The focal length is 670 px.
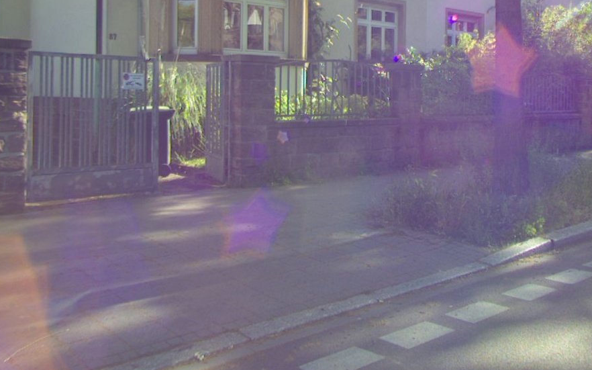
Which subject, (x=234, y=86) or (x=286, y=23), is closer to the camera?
(x=234, y=86)

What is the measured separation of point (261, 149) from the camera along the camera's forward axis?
9.48 meters

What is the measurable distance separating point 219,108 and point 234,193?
1.57 metres

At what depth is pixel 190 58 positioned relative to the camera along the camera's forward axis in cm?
1327

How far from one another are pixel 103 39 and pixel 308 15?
16.1ft

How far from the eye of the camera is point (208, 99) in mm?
10269

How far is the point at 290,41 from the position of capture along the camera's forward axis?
1461 cm

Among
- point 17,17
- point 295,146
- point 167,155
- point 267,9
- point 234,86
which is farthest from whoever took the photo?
point 17,17

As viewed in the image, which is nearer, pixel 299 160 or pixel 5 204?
pixel 5 204

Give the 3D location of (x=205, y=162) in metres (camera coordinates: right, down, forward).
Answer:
(-1.40, -0.35, 10.61)

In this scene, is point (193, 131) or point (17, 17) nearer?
point (193, 131)

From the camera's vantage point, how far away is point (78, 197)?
8398mm

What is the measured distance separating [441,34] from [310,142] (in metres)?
11.2

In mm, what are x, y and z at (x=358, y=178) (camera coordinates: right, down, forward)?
(933, -93, 10023)

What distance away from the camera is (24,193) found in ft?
24.5

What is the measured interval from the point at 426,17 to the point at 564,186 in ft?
40.0

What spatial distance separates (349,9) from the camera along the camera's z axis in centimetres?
1716

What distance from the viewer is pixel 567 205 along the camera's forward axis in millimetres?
7600

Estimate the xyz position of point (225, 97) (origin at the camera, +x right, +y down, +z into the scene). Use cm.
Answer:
(-98, -118, 935)

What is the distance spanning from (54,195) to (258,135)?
2.82 m

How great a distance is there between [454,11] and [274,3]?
816 cm

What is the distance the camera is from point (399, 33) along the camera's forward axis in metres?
18.7

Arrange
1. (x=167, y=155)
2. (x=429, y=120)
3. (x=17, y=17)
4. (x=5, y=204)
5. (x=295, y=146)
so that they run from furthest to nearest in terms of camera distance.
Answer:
(x=17, y=17) → (x=429, y=120) → (x=167, y=155) → (x=295, y=146) → (x=5, y=204)
